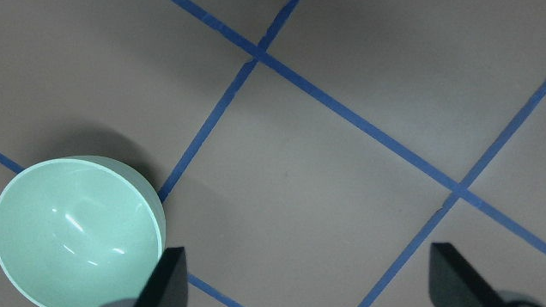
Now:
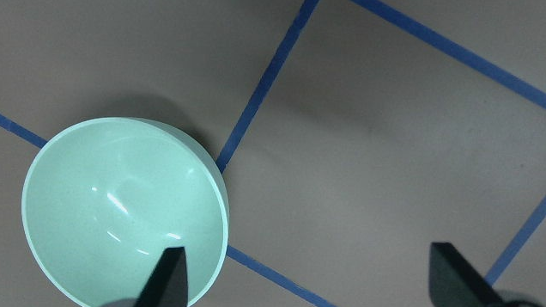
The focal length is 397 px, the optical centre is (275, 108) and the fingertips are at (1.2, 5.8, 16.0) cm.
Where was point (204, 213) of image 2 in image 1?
[146, 232]
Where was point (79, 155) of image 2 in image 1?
[42, 182]
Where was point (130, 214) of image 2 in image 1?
[84, 231]
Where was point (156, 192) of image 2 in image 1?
[107, 213]
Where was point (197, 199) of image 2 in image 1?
[141, 221]
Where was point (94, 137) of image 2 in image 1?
[55, 170]
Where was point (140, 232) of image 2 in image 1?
[91, 246]
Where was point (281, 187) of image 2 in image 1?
[213, 214]
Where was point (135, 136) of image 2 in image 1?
[90, 169]
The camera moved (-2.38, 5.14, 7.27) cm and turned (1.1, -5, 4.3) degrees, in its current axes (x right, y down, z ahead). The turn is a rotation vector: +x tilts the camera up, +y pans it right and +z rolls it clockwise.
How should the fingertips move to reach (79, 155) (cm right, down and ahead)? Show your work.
In image 1: (42, 182)
Lens distortion: small
With the camera's turn undone = (42, 182) rotated by (-1.1, 5, -4.3) degrees = (92, 202)
Disparity in y = 202 - 155 = 47 px
Pixels from centre = 202 - 108 = 94 px
Depth = (focal length · move down - pixels from centre · move ahead) / disparity = (397 · 5.14 - 94 · 7.27) / 47 = (2040.58 - 683.38) / 47 = 1357.2 / 47 = 28.9 cm
Right of the camera = (x - centre x) · depth / focal length = (79 - 275) · 28.9 / 397 = -14.3 cm
Down from the camera = (y - centre y) · depth / focal length = (155 - 108) · 28.9 / 397 = 3.4 cm
From the fingertips = (right, down, depth) - fingertips = (-14.3, 3.4, 28.9) - (1.2, 5.8, 16.0) = (-15.5, -2.4, 12.9) cm
Between the fingers? no
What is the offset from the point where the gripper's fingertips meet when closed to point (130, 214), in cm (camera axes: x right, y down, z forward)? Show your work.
In image 1: (84, 231)
Lens distortion: small
With the camera's turn undone = (84, 231) rotated by (-1.1, 5, -4.3) degrees = (134, 247)
Disparity in y = 247 - 214 = 33 px
Pixels from centre = 247 - 108 = 139 px
Depth = (focal length · move down - pixels from centre · move ahead) / disparity = (397 · 5.14 - 139 · 7.27) / 33 = (2040.58 - 1010.53) / 33 = 1030.05 / 33 = 31.2 cm
Right of the camera = (x - centre x) · depth / focal length = (130 - 275) · 31.2 / 397 = -11.4 cm
Down from the camera = (y - centre y) · depth / focal length = (214 - 108) · 31.2 / 397 = 8.3 cm
From the fingertips = (right, down, depth) - fingertips = (-11.4, 8.3, 31.2) - (1.2, 5.8, 16.0) = (-12.6, 2.5, 15.2) cm
Between the fingers? no
